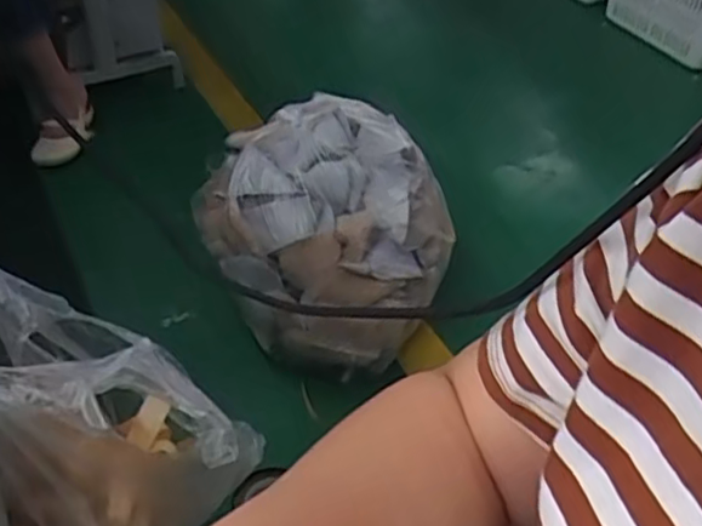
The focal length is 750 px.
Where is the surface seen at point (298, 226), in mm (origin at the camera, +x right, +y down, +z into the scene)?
(-86, -61, 1236)

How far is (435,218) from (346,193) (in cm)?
18.0

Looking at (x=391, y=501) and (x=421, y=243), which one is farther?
(x=421, y=243)

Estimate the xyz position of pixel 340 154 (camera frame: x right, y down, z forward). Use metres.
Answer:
(-0.019, -0.184, 1.281)

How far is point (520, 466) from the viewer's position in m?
0.33

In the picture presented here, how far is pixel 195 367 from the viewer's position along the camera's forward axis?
4.287 feet

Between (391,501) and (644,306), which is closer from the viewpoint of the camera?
(644,306)

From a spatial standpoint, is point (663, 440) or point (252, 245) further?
point (252, 245)

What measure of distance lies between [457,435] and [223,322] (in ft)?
3.59

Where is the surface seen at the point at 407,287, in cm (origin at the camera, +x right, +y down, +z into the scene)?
(9.9, 4.3, 132.1)

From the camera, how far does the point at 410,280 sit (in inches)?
52.10

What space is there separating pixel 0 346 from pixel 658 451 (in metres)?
0.38

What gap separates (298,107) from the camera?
1333 millimetres

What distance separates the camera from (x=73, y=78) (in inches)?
76.82

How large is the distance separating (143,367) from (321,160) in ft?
2.81

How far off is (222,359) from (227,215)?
252 mm

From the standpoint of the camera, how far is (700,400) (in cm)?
21.5

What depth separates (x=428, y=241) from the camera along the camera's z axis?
1334mm

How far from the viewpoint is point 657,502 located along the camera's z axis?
0.22 m

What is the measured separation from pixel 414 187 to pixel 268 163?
0.817 ft

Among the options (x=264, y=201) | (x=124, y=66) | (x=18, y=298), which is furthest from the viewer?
(x=124, y=66)

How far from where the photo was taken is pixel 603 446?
0.24 m

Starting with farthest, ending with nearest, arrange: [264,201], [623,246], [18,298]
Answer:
[264,201]
[18,298]
[623,246]
